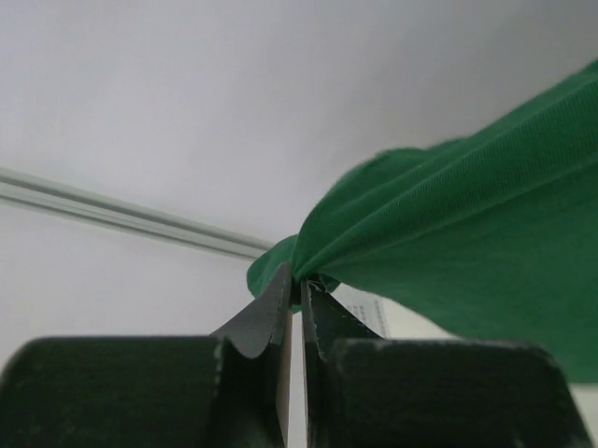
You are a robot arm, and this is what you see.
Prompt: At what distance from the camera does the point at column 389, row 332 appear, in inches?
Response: 25.4 in

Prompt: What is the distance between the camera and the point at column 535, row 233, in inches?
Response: 5.9 in

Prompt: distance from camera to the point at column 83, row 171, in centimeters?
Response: 43.1 cm

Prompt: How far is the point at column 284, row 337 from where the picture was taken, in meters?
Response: 0.083 m

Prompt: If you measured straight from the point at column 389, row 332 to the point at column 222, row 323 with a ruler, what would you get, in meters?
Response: 0.299 m

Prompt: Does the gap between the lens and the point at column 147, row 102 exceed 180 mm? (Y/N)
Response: Y

